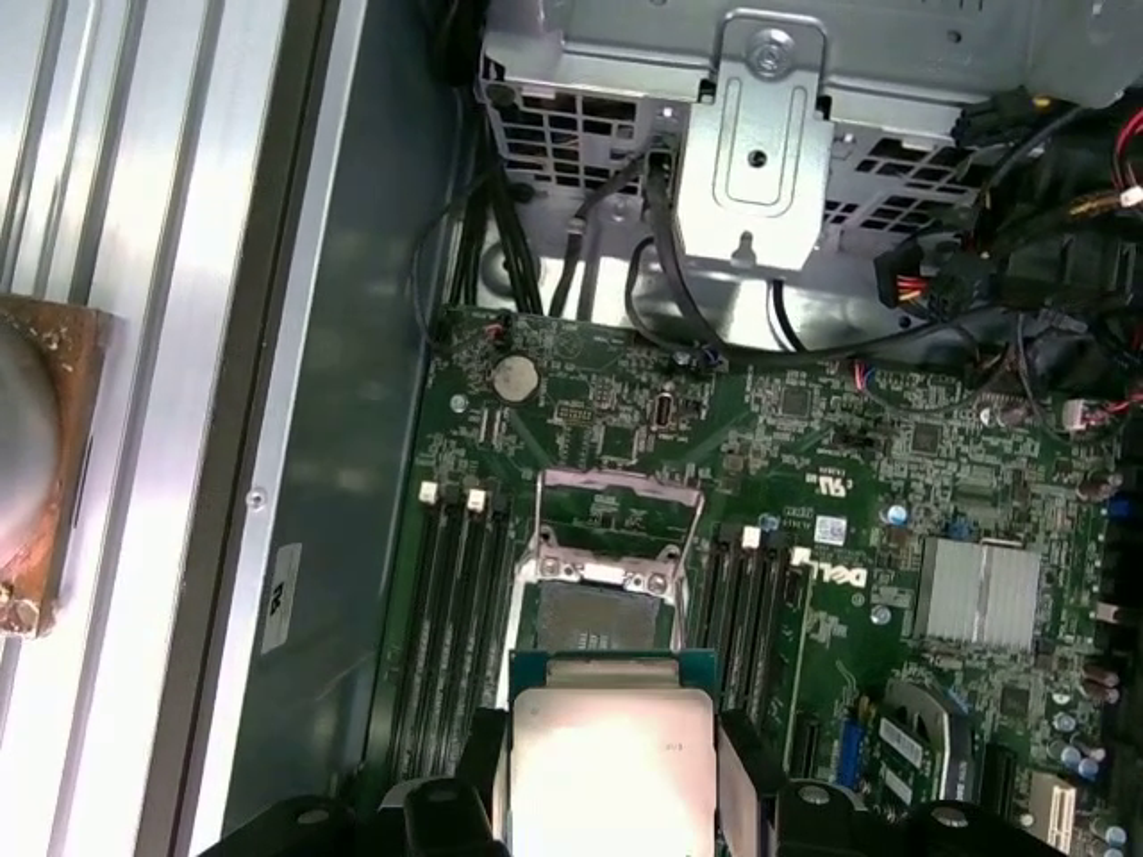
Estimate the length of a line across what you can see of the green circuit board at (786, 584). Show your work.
Physical size ≈ 30.1 cm
Edges: (400, 539), (1094, 621)
Size in pixels = √((1094 - 400)² + (621 - 539)²) = 699 px
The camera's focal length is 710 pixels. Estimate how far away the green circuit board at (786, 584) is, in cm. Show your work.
Distance = focal length · physical size / size in pixels = 710 · 30.1 / 699 = 30.6 cm
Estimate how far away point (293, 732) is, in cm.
22.9
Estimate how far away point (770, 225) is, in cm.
23.1
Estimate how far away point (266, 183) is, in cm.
16.6
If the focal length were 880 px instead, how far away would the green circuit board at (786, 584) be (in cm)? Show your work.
Distance = focal length · physical size / size in pixels = 880 · 30.1 / 699 = 37.9 cm
